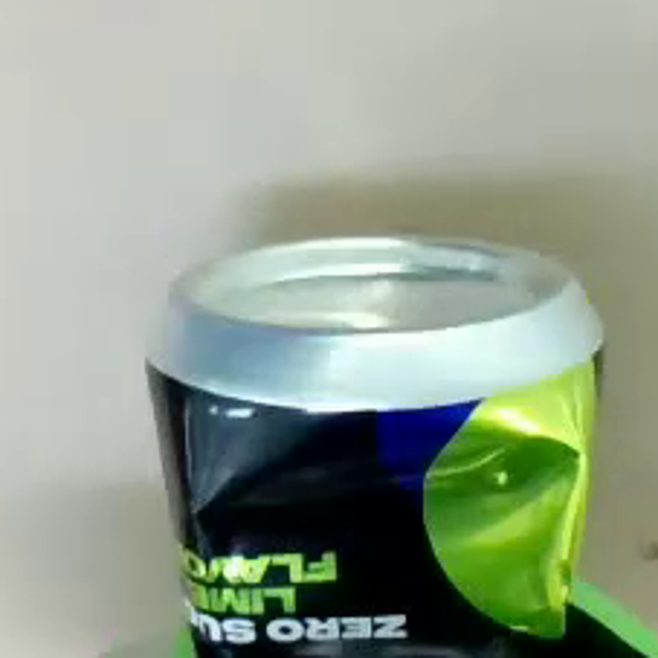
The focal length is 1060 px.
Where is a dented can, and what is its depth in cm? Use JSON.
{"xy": [375, 404], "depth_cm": 10.3}
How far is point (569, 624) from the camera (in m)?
0.12
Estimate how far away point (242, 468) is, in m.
0.11
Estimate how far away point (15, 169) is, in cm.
15.3
